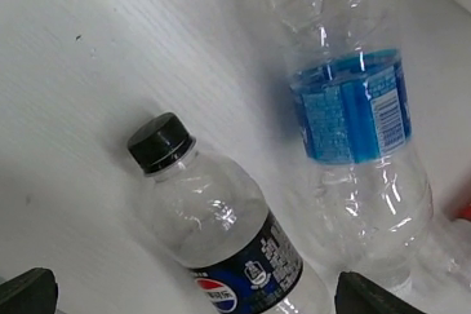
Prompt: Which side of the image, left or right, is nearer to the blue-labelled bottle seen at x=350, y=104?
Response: Right.

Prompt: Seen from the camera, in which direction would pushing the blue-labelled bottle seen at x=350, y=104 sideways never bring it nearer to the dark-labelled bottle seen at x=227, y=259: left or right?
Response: Right.

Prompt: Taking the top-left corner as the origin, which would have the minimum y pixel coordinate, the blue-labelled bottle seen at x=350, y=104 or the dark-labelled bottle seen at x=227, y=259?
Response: The blue-labelled bottle.

